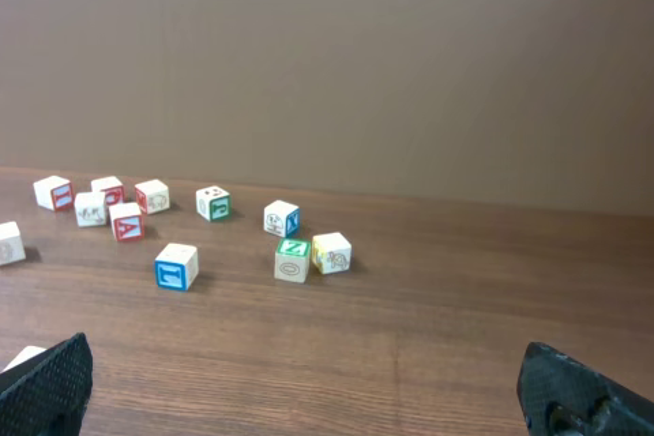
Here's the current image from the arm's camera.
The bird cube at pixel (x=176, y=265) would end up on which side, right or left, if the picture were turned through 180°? right
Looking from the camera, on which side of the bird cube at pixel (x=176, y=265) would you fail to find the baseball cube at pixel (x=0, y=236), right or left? right
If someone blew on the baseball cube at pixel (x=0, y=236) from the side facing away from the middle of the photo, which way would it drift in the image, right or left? right
